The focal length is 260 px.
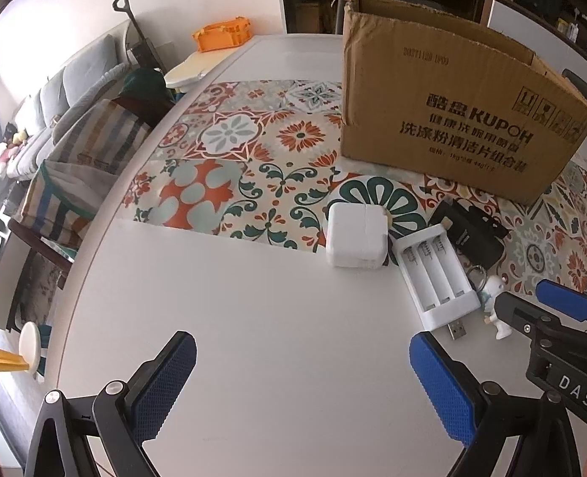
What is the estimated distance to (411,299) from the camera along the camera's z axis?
182mm

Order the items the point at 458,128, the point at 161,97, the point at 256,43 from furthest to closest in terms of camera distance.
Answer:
the point at 256,43 > the point at 161,97 > the point at 458,128

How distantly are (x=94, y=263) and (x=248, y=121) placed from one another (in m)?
0.255

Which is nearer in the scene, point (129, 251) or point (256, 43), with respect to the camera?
point (129, 251)

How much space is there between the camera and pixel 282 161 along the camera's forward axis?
265 millimetres

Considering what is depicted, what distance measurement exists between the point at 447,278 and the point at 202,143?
305 millimetres

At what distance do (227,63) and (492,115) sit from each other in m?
0.494

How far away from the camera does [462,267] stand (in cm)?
18.9

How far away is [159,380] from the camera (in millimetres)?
71

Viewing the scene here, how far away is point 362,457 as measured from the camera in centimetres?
12.8

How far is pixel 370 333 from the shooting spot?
0.173m

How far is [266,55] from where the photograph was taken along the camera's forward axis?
437 millimetres

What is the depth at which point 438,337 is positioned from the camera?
163mm

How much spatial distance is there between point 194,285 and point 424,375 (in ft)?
0.602

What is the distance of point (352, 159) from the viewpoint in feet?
0.843

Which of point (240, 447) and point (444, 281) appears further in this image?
point (444, 281)

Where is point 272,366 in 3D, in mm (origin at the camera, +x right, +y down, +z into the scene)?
(-16, 91, 169)

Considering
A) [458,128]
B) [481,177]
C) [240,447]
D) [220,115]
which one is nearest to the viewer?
[240,447]

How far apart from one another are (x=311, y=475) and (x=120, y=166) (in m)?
0.494

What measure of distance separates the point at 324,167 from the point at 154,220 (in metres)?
0.185

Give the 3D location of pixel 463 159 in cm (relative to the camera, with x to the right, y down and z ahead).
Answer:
(15.9, -7.8, 20.0)

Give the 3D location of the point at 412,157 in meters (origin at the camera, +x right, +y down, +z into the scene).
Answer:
(0.112, -0.080, 0.222)

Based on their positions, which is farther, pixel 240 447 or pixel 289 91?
pixel 289 91
